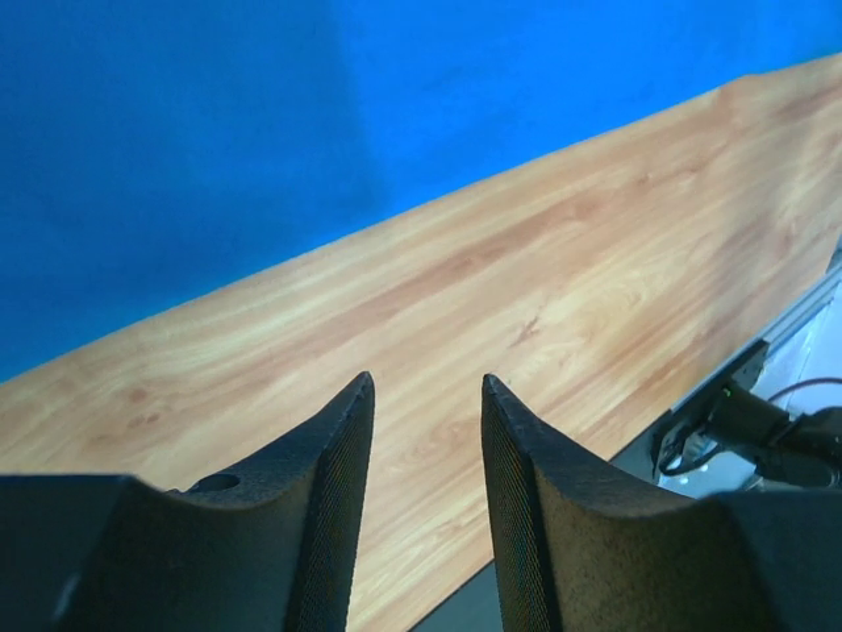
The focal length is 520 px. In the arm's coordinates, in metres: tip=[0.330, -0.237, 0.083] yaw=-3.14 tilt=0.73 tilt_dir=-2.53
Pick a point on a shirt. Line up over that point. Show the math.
Shirt: pixel (198, 145)
Going straight down, the gripper lands at: (320, 304)
Gap right in the image ≈ -0.037 m
Gap up in the image ≈ 0.064 m
Image right, in the arm's axes = (cos(yaw), sin(yaw)) = (cos(-3.14), sin(-3.14)) = (-1.000, -0.002)
Image up, in the arm's axes = (-sin(yaw), cos(yaw)) = (0.002, -1.000)
Move = gap right · image right + gap up · image up = -0.037 · (-1.000, -0.002) + 0.064 · (0.002, -1.000) = (0.037, -0.064) m
Target = tip + move = (0.330, -0.237) + (0.037, -0.064) = (0.367, -0.301) m
Length of the move = √(0.037² + (-0.064)²) = 0.074 m
Lined up to begin with (within 0.02 m)? 0.074 ≥ 0.02, so no
